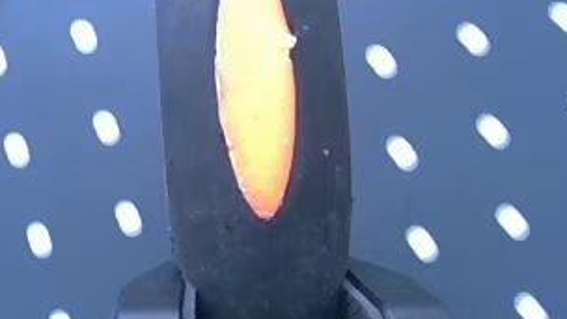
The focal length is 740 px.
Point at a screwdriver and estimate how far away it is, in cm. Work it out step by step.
Pixel: (248, 38)
Edges: (180, 265), (348, 251)
Size in the image = sqrt((348 - 180)**2 + (265 - 251)**2) = 169 px
True size ~ 2.0 cm
Depth = focal length * true size / size in the image = 740 * 2.0 / 169 = 8.8 cm
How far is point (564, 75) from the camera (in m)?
0.162
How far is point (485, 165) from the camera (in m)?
0.160
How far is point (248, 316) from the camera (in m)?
0.086
